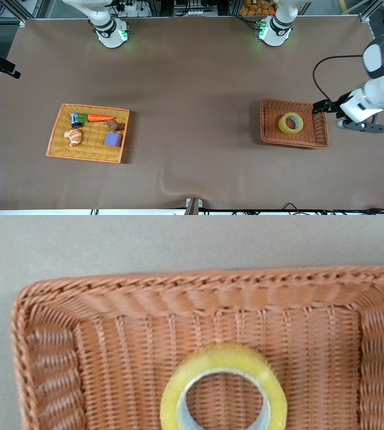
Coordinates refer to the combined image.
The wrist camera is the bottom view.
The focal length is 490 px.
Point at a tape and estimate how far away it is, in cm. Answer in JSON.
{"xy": [168, 412], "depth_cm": 43.2}
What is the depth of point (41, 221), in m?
0.450
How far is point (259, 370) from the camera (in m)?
0.433
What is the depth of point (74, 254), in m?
0.457
